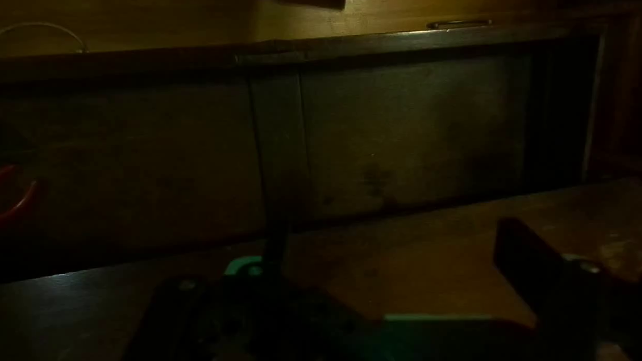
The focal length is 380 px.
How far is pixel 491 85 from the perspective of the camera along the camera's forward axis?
1.936 ft

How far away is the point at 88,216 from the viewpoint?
50.6 cm

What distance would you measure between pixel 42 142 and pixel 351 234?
15.36 inches

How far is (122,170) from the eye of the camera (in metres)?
0.499

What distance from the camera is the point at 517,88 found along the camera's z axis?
23.76 inches

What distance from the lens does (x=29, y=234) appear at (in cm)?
49.5

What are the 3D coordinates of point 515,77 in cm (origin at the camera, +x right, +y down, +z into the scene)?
(30.5, -16.1, 59.6)

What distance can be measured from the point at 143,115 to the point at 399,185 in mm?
380

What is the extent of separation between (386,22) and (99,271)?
46.4 centimetres

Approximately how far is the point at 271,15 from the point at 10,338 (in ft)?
1.457

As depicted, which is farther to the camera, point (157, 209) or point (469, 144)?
point (469, 144)

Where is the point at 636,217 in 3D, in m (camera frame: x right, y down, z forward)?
(0.440, 0.052, 0.527)

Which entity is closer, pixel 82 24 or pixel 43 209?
pixel 82 24

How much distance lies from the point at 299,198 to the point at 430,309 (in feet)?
0.806

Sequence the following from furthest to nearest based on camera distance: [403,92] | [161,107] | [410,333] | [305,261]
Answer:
[403,92], [161,107], [305,261], [410,333]

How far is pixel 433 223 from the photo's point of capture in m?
0.476

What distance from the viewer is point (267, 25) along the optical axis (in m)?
0.484

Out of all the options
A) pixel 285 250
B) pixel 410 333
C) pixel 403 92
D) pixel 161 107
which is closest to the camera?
pixel 410 333

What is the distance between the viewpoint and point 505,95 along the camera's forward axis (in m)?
0.602

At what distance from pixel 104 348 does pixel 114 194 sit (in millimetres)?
208

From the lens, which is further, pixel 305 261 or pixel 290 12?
pixel 290 12

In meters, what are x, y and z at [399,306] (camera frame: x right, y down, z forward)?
(0.086, 0.139, 0.416)

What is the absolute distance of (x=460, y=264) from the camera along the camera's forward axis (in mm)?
448
